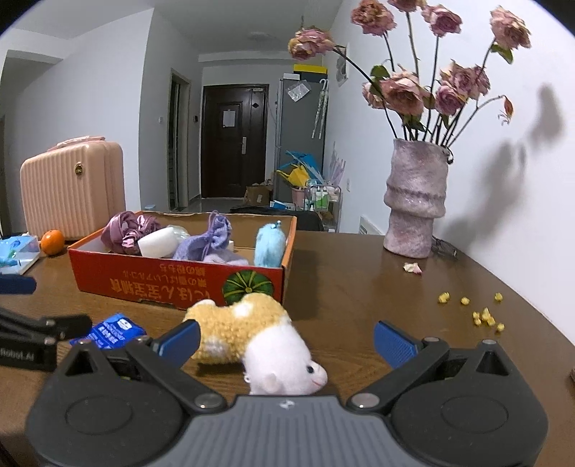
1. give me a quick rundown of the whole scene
A dark wooden table holds an open box of soft-looking items, a curved cream and white object, and a vase of flowers, with black gripper parts at the edges of the view. Behind it is a white-walled room with a dark door and some clutter on the floor.
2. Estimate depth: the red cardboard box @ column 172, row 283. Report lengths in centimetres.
29.9cm
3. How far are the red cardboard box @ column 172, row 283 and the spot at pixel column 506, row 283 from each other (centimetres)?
62.1cm
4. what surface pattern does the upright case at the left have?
Vertical ribs
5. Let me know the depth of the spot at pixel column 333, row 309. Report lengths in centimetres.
34.3cm
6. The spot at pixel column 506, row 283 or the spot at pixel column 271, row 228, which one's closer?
The spot at pixel column 271, row 228
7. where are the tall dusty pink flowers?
They are in the vase on the right side of the table.
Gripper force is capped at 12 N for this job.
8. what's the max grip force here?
12 N
